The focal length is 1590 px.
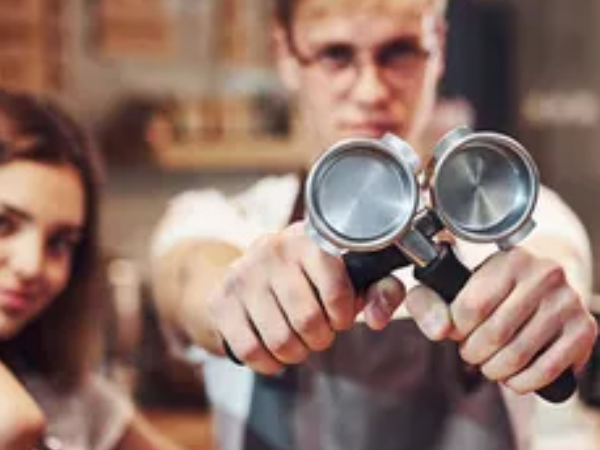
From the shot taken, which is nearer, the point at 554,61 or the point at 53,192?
the point at 53,192

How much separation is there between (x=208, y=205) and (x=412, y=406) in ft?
1.17

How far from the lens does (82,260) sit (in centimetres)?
201

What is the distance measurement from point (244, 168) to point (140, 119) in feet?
4.11

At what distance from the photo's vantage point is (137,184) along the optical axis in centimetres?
550

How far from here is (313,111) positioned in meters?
1.84

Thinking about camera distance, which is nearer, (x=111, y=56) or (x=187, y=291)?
(x=187, y=291)

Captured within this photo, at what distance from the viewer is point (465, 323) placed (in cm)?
129

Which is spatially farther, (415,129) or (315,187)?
(415,129)

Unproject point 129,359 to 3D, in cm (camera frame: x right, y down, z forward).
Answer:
(-41, 32, 380)

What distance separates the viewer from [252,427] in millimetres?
1871

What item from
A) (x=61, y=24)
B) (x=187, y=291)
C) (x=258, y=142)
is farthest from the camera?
(x=258, y=142)

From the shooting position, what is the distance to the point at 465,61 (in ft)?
28.6

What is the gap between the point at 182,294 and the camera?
6.11 ft

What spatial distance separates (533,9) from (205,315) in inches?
309

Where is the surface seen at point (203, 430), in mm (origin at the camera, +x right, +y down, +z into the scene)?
(-242, 513, 3956)

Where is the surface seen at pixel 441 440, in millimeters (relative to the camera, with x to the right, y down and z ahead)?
(165, 252, 1840)

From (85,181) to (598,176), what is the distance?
753 centimetres

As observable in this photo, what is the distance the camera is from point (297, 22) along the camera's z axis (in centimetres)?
184

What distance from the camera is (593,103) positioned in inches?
364

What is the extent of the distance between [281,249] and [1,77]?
3322mm

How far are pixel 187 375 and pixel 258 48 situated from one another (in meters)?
2.44

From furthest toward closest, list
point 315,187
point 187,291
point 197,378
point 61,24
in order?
point 61,24 → point 197,378 → point 187,291 → point 315,187
